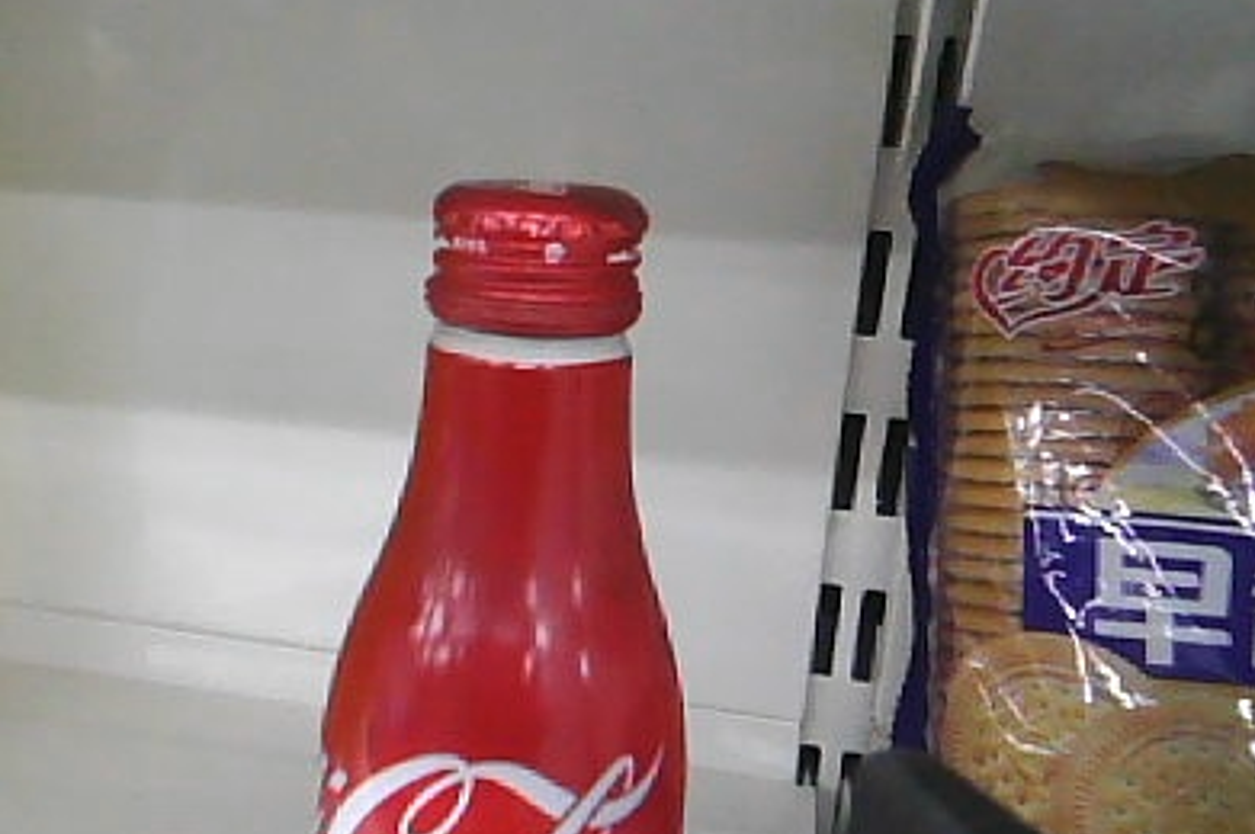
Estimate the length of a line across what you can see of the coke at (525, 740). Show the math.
Actual size ~ 4.8 cm
Opposite edges: (325, 735), (681, 744)
Size in pixels = sqrt((681 - 325)**2 + (744 - 735)**2) = 356 px
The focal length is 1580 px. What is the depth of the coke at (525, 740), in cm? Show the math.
Depth = focal length * actual size / size in pixels = 1580 * 4.8 / 356 = 21.3 cm
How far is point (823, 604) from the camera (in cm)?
44.8
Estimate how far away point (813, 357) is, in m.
0.427
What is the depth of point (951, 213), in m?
0.360
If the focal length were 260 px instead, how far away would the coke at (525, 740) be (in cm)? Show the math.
Depth = focal length * actual size / size in pixels = 260 * 4.8 / 356 = 3.5 cm
